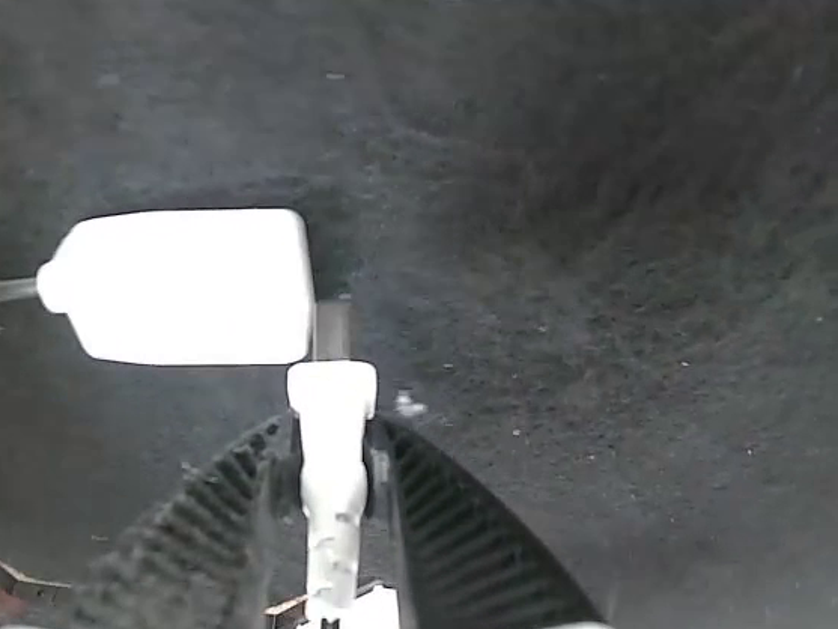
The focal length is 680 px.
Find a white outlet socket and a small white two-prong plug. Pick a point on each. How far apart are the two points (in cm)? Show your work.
White outlet socket: pixel (184, 286), depth ~ 13.9 cm
Small white two-prong plug: pixel (333, 461), depth ~ 12.5 cm
Gap across the image ~ 4.5 cm
Depth gap = 13.9 - 12.5 = 1.4 cm
Distance = sqrt(gap across the image**2 + depth gap**2) = sqrt(4.5**2 + 1.4**2) = 4.7 cm
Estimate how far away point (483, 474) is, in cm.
20.7
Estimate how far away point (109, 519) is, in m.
0.227
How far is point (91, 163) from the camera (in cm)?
13.9
